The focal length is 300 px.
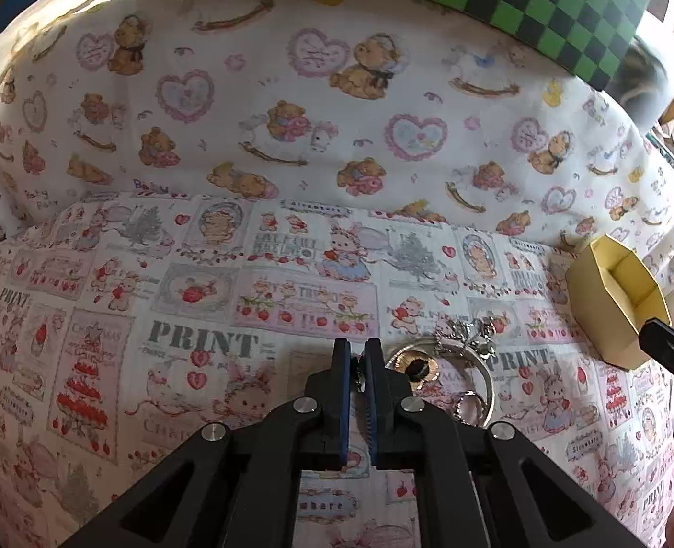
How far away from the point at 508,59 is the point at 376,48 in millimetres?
69

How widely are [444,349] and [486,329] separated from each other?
0.116 ft

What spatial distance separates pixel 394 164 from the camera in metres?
0.17

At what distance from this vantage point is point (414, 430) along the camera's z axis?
0.07 meters

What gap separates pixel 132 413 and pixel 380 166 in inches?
7.36

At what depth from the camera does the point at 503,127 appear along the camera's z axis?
0.449 ft

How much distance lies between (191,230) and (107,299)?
6.6 centimetres

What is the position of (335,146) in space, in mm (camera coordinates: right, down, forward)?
(-2, -72, 156)

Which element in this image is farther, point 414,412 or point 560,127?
point 560,127

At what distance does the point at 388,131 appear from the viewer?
0.15 metres

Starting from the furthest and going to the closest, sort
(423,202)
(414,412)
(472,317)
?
(423,202) > (472,317) > (414,412)

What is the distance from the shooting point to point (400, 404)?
0.258ft

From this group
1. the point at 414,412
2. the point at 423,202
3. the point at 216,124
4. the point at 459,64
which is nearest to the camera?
the point at 414,412

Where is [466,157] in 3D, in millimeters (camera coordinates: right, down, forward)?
(79, -72, 158)

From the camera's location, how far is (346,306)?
0.15m

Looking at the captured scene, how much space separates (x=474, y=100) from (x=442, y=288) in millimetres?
111

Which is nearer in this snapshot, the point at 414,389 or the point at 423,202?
the point at 414,389

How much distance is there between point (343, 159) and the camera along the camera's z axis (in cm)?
16.3

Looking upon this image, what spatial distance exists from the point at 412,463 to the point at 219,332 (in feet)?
0.33

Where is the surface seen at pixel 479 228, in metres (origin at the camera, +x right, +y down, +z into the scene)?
(0.112, -0.036, 0.210)

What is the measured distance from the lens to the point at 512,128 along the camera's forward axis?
13.6 centimetres

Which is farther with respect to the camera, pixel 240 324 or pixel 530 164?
pixel 530 164

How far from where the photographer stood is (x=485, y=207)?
192 millimetres
